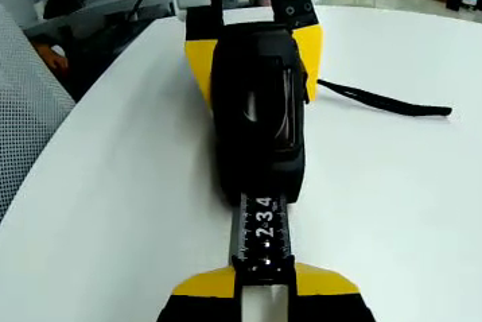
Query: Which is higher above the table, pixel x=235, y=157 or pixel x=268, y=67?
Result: Pixel x=268, y=67
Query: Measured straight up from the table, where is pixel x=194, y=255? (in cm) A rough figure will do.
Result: 0 centimetres
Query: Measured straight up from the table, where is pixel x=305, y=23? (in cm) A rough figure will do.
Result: 8 centimetres
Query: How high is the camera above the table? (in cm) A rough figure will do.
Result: 14 centimetres
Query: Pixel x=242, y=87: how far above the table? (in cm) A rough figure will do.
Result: 7 centimetres
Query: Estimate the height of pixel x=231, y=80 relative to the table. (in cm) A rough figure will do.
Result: 7 centimetres
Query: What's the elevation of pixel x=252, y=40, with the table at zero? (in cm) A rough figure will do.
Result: 8 centimetres
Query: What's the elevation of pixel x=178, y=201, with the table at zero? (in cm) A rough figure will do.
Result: 0 centimetres
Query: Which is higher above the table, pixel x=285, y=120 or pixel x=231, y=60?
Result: Pixel x=231, y=60
